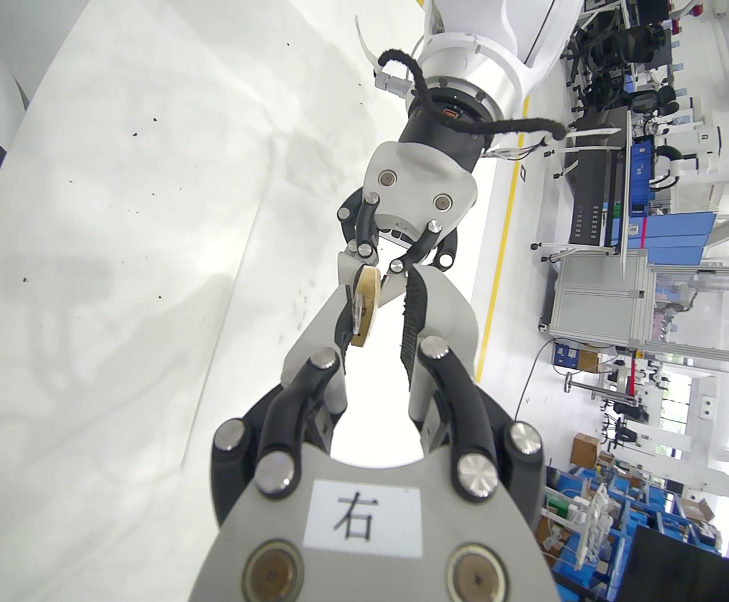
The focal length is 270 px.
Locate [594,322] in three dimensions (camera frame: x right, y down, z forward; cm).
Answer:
(213.0, 29.1, 244.5)

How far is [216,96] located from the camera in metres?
0.239

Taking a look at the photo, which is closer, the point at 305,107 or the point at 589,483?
the point at 305,107

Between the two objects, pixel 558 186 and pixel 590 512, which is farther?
pixel 558 186

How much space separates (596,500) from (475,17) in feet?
10.330

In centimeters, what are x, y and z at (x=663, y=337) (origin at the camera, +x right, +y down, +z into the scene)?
(253.3, 39.2, 214.0)

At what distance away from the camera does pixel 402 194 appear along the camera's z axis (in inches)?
6.99

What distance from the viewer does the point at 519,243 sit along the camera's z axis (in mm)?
2341

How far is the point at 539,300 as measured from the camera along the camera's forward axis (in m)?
2.700

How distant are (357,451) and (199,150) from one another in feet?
1.303

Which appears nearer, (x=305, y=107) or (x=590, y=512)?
(x=305, y=107)

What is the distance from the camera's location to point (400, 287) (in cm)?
18.4

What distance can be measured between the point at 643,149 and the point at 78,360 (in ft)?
11.356

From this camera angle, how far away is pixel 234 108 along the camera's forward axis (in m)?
0.250

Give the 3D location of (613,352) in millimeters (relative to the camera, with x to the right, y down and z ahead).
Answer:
(2414, 594, 2530)

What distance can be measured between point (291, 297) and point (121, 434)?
0.620 ft

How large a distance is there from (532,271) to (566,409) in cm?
250.0

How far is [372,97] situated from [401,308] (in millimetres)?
292

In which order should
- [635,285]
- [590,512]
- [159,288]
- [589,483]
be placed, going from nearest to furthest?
[159,288] → [590,512] → [635,285] → [589,483]

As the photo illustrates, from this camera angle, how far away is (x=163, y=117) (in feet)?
0.706

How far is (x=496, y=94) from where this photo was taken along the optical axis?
0.580 ft

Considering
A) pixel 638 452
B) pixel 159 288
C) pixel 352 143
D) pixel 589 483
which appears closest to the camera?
pixel 159 288

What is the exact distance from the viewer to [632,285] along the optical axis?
2.280 meters
